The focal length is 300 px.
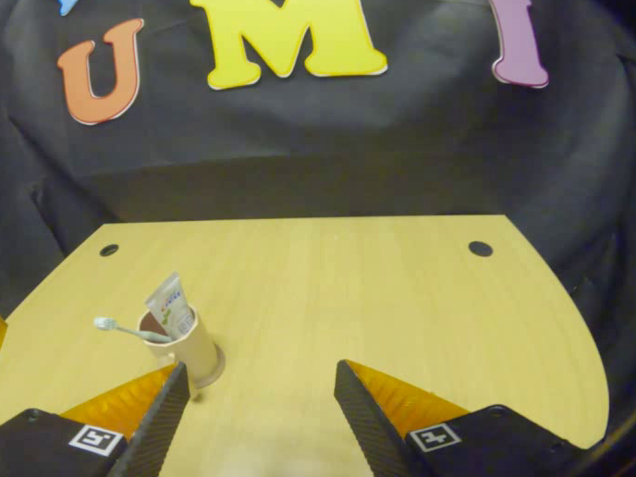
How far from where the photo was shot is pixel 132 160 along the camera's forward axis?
57.8cm

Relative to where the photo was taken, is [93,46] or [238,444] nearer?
[238,444]

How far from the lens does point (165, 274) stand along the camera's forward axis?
50.2 centimetres

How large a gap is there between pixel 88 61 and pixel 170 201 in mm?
487

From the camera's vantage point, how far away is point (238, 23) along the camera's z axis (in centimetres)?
41.6

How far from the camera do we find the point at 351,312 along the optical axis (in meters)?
0.41

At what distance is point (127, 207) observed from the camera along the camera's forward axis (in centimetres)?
64.6

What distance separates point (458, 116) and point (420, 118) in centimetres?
8.2

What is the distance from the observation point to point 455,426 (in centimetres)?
7.3

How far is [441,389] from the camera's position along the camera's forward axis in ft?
0.95

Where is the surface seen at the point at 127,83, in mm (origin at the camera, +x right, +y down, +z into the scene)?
(-406, -404, 475)

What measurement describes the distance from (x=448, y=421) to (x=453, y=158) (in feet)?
1.97

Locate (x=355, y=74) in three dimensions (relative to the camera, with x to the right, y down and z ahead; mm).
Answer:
(84, -343, 471)

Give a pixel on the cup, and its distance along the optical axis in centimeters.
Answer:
(189, 346), 27.3 centimeters

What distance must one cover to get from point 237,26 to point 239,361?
65.8cm

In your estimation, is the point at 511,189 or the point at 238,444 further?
the point at 511,189

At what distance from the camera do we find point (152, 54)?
0.44 meters

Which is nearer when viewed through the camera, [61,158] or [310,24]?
[310,24]
